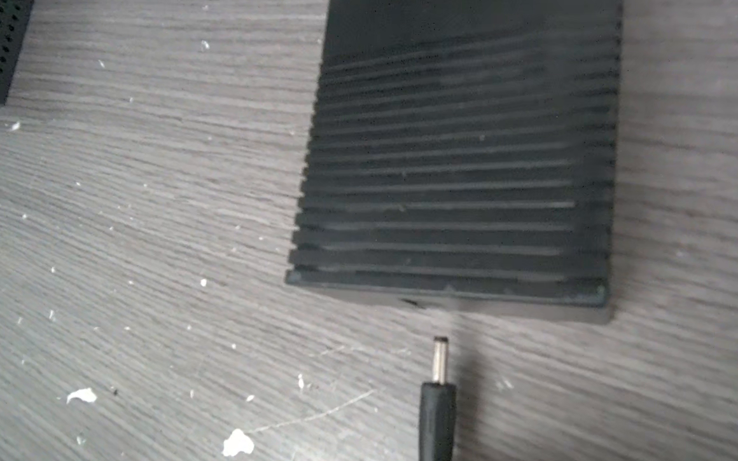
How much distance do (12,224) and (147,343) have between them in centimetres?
10.9

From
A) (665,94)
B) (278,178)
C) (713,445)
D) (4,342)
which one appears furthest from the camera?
(4,342)

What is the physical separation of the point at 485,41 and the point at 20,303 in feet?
0.695

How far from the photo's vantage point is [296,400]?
0.395 feet

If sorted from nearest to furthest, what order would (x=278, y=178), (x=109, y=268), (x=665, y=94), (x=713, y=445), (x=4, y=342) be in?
(x=713, y=445), (x=665, y=94), (x=278, y=178), (x=109, y=268), (x=4, y=342)

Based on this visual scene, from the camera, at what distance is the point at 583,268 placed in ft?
0.215

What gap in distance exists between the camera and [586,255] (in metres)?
0.066

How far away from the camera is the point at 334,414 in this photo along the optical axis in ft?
0.371

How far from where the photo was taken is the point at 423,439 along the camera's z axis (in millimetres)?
87

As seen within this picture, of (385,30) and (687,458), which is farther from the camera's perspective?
(385,30)

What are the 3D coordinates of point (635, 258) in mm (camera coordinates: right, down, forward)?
(58, 6, 85)

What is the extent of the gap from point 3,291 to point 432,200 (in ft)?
0.697

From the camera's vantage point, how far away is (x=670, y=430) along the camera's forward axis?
0.241 ft

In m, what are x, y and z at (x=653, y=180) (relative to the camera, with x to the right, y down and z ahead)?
(0.063, -0.010, 0.087)

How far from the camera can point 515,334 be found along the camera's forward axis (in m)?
0.094

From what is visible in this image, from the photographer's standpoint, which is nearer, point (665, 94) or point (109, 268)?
point (665, 94)

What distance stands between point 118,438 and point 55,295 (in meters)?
0.067

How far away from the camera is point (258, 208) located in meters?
0.145

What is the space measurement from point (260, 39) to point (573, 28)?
0.377 feet

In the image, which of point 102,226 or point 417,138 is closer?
point 417,138

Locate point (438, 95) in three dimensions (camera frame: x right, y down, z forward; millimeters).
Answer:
(15, -26, 91)

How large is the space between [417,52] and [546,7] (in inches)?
1.08

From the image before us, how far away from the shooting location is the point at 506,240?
0.074m
